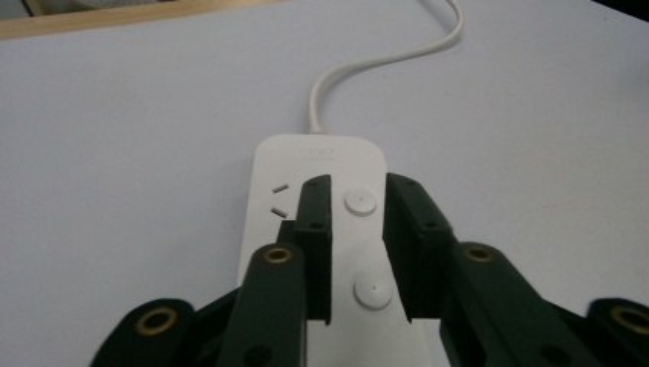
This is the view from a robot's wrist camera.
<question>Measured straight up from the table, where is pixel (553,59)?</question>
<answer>Approximately 0.0 cm.</answer>
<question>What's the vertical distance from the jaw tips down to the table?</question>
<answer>Approximately 6.0 cm.</answer>
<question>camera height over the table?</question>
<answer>Approximately 14.9 cm.</answer>
